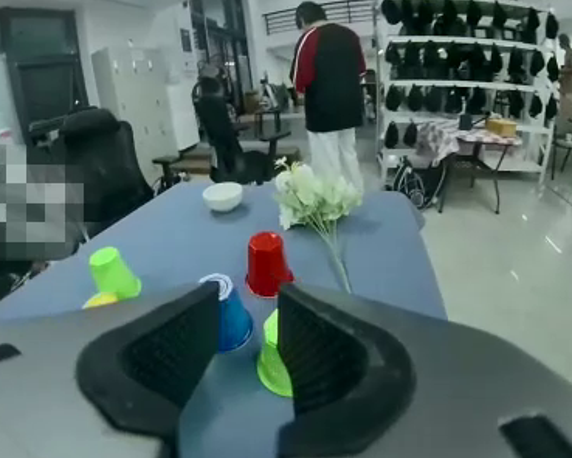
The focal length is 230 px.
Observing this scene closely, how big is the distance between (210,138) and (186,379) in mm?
1608

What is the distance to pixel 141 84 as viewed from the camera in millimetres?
2203

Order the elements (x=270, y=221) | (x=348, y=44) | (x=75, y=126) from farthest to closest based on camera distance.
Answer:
(x=348, y=44) → (x=75, y=126) → (x=270, y=221)

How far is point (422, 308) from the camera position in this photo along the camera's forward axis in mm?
316

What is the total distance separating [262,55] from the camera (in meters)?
4.517

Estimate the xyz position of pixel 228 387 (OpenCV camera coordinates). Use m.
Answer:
(-0.057, 0.180, 0.245)

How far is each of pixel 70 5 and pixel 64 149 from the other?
8.486 feet

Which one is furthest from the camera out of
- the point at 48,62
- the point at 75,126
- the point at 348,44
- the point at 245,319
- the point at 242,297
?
the point at 48,62

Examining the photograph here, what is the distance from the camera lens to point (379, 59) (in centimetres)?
199.6

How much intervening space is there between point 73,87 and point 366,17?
5.754 metres

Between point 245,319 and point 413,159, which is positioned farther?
point 413,159

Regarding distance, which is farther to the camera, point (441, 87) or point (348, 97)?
point (441, 87)

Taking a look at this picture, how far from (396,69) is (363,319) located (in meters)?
2.583

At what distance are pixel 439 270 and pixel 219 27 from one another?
18.764 feet

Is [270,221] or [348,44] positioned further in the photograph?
[348,44]

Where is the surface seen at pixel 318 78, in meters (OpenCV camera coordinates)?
(0.245, -0.969, 1.332)

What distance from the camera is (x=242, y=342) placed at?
11.44 inches

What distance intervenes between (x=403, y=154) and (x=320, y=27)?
1.540m

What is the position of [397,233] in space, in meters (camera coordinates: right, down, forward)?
(0.221, 0.015, 0.460)

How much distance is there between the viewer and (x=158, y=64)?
7.752ft

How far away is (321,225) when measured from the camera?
48.4cm

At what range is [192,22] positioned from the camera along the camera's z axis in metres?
3.081

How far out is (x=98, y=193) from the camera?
3.662 feet
